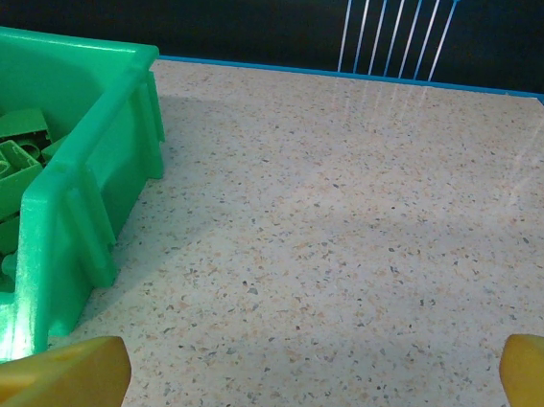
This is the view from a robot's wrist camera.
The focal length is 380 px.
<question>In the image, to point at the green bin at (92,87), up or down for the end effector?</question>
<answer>Up</answer>
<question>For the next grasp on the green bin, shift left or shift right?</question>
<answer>Left</answer>
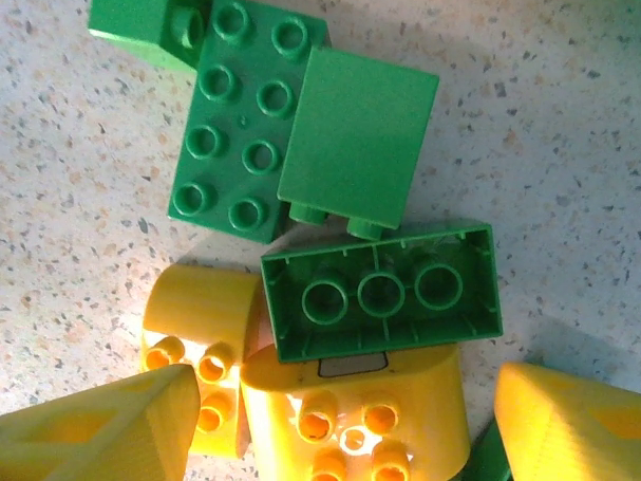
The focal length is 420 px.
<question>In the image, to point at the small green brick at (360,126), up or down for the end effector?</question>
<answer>Up</answer>
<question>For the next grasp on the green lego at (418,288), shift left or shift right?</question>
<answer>Right</answer>
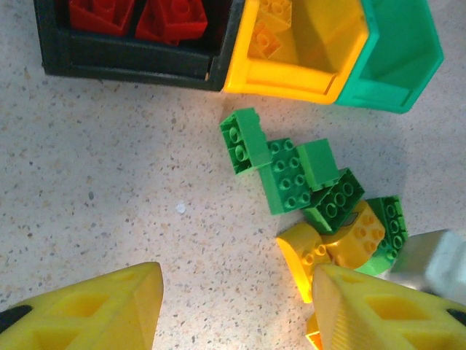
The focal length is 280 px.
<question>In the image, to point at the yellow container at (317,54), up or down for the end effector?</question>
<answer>Up</answer>
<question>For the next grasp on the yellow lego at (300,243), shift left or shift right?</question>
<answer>Right</answer>
